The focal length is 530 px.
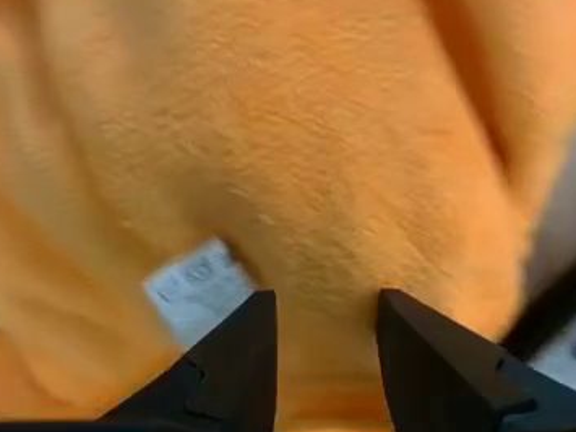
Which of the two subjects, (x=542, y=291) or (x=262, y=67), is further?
(x=542, y=291)

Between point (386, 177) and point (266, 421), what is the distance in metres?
0.053

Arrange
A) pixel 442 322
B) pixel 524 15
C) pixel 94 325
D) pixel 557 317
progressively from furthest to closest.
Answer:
pixel 557 317 → pixel 94 325 → pixel 524 15 → pixel 442 322

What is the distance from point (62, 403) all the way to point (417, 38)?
16.5 cm

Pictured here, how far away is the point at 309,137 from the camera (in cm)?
10.6

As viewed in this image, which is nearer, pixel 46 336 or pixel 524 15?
pixel 524 15

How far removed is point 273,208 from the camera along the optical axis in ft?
0.358

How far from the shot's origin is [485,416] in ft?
0.200

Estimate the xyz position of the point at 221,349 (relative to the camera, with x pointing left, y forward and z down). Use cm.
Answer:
(1.0, 7.5, 1.9)

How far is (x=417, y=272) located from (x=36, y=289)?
0.115 m

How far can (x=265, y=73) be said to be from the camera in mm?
104

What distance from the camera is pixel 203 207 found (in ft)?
0.371

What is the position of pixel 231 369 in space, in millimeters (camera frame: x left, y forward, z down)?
(7, 69, 20)

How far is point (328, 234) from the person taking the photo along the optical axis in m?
0.110

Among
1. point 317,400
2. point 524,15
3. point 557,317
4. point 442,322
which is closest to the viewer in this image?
point 442,322

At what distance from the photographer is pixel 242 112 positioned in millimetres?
105

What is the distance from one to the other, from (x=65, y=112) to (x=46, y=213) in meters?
0.029

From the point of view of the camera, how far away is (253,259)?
0.380ft

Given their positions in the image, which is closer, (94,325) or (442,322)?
(442,322)

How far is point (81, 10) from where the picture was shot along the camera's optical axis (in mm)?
113

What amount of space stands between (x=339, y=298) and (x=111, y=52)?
71 millimetres

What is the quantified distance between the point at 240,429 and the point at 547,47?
0.333 ft

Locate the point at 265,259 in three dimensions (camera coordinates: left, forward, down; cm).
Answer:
(0.5, 11.5, 0.9)
